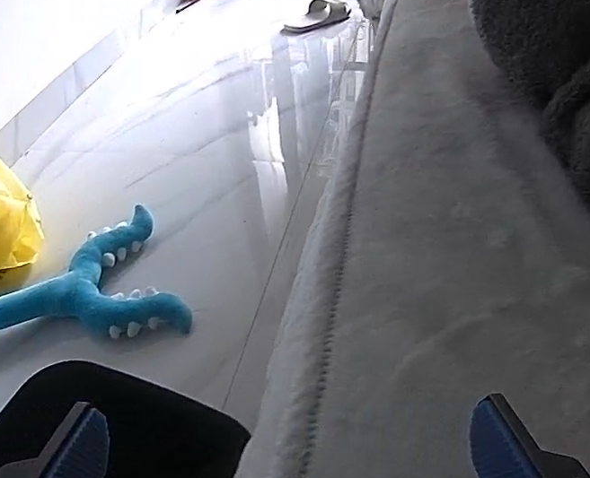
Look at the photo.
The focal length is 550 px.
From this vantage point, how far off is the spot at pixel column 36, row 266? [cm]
91.6cm.
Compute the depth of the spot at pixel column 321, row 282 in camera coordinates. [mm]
269mm.
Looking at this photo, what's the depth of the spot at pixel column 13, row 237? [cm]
85.3cm.
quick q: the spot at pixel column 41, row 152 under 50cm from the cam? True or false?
False.
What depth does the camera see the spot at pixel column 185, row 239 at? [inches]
37.2in.
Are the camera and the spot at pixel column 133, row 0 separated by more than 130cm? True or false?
True.
